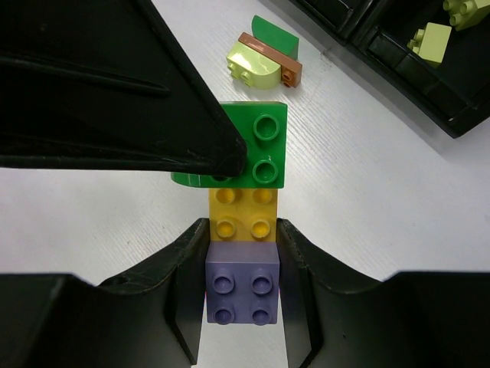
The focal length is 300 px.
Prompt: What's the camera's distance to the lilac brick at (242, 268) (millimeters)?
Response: 124 millimeters, roughly.

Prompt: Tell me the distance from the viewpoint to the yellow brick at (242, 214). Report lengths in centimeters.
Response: The camera is 13.7 centimeters from the yellow brick at (242, 214).

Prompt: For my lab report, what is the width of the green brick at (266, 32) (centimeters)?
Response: About 1.9 centimeters, judging by the image.

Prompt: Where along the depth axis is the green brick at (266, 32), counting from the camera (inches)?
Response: It's about 10.5 inches away.

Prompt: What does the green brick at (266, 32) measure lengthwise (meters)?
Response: About 0.047 meters.

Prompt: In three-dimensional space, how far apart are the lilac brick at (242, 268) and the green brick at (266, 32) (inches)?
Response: Looks like 8.8 inches.

